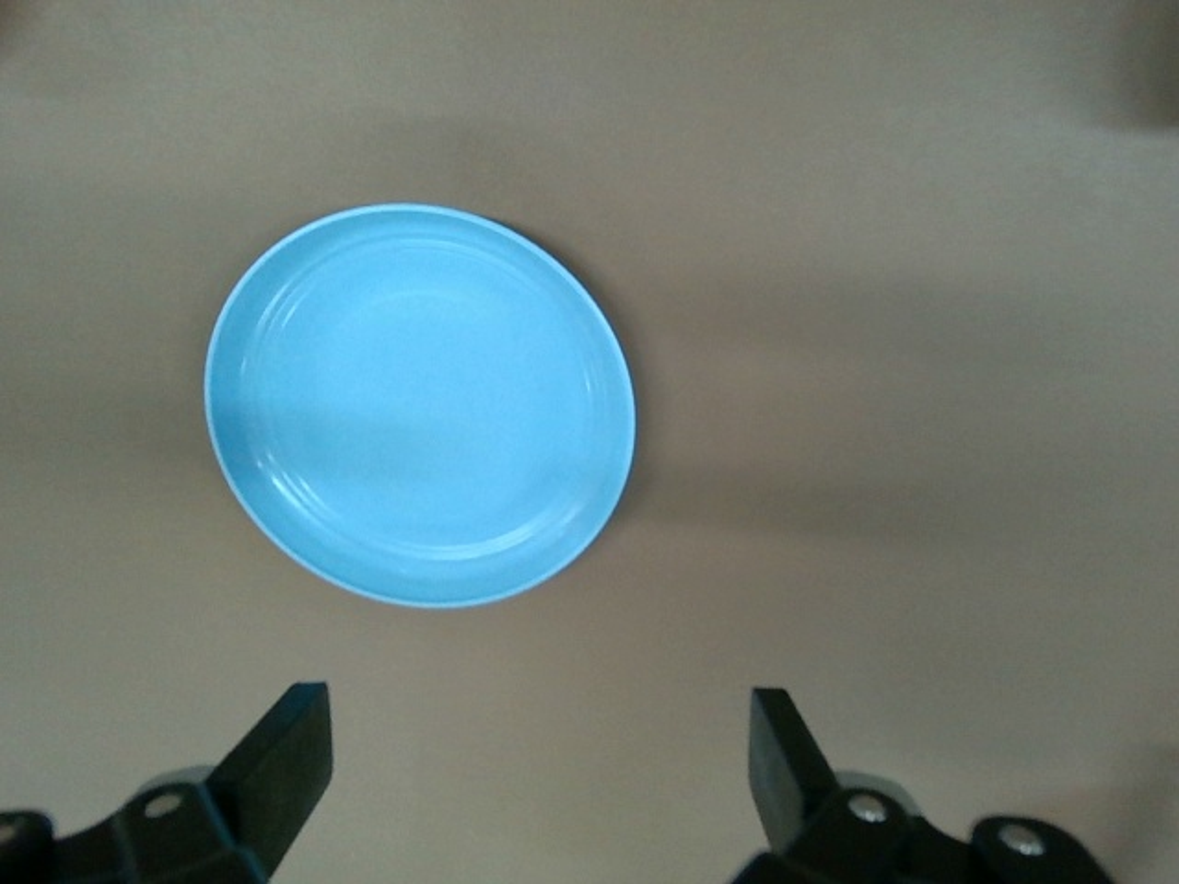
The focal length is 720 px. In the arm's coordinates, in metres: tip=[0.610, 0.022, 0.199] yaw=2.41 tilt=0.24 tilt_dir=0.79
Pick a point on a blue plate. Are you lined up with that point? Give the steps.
Blue plate: pixel (419, 400)
Spot straight below the gripper: (571, 428)
Offset right in the picture ≈ -0.074 m
Offset up in the picture ≈ 0.015 m
Picture right, in the arm's axes = (cos(yaw), sin(yaw)) = (cos(2.41), sin(2.41)) = (-0.744, 0.668)
Picture up, in the arm's axes = (-sin(yaw), cos(yaw)) = (-0.668, -0.744)
Move = offset right × picture right + offset up × picture up = -0.074 × (-0.744, 0.668) + 0.015 × (-0.668, -0.744) = (0.045, -0.061) m
Goal = tip + move = (0.610, 0.022) + (0.045, -0.061) = (0.655, -0.039) m
Length of the move = √(0.045² + (-0.061)²) = 0.076 m
Lined up (within 0.02 m)? 0.076 ≥ 0.02, so no
